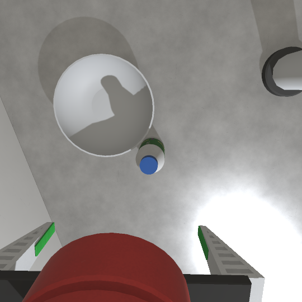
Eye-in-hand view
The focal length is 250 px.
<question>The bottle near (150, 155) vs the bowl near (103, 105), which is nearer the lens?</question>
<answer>The bottle</answer>
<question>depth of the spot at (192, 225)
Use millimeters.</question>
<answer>567 mm</answer>
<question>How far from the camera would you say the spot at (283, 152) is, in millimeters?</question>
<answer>516 mm</answer>
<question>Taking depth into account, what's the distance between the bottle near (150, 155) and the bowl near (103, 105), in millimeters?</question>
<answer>169 mm</answer>
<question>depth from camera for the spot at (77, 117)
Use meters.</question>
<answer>0.507 m</answer>
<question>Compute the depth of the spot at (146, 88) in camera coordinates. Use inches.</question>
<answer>18.2 in</answer>
